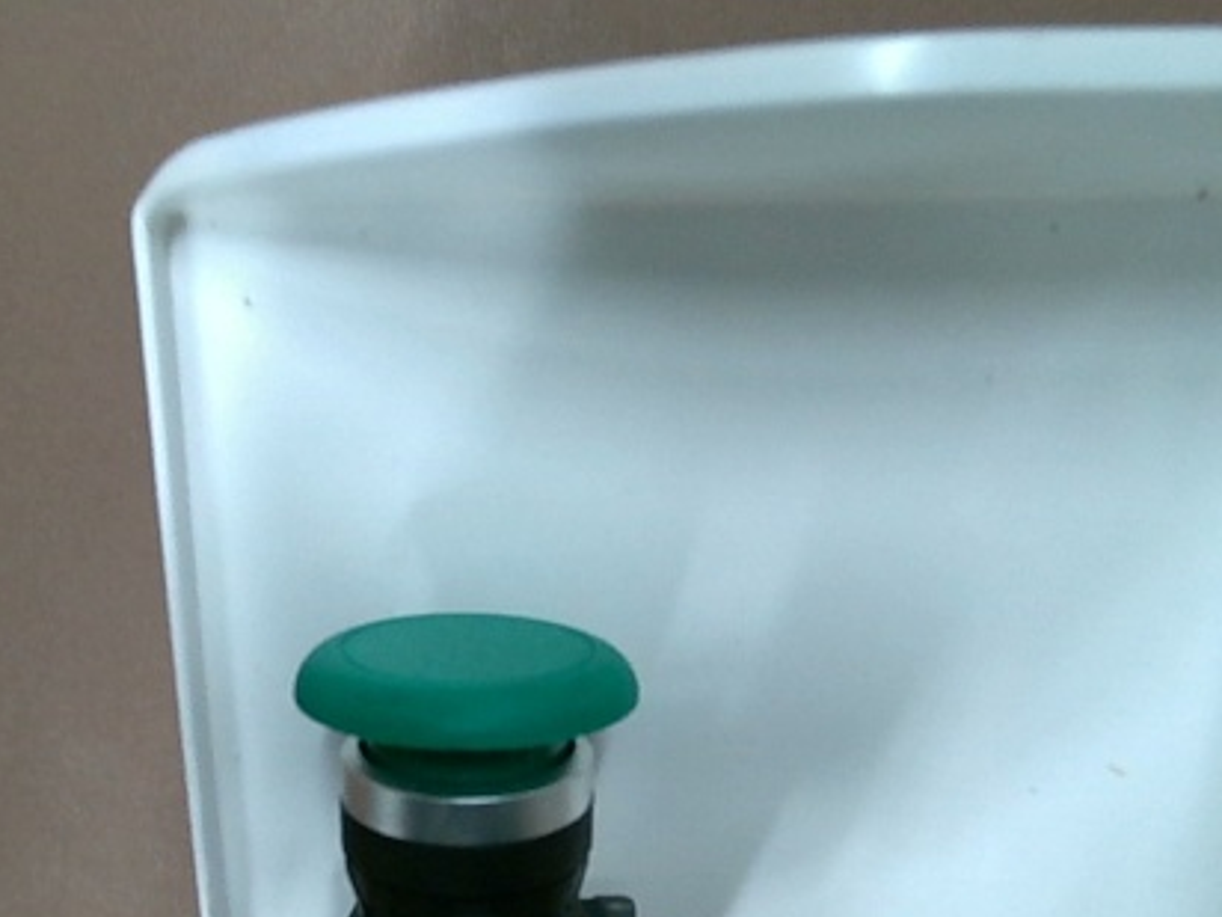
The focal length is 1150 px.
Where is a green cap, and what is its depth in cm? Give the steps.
Location: (425, 681)
Opposite edges: (295, 684), (636, 684)
Size in pixels = 636 - 295 = 341 px
Real size ≈ 3.8 cm
Depth = focal length * real size / size in pixels = 1150 * 3.8 / 341 = 12.8 cm
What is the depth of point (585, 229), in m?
0.19
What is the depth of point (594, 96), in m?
0.17
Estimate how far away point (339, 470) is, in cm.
20.3
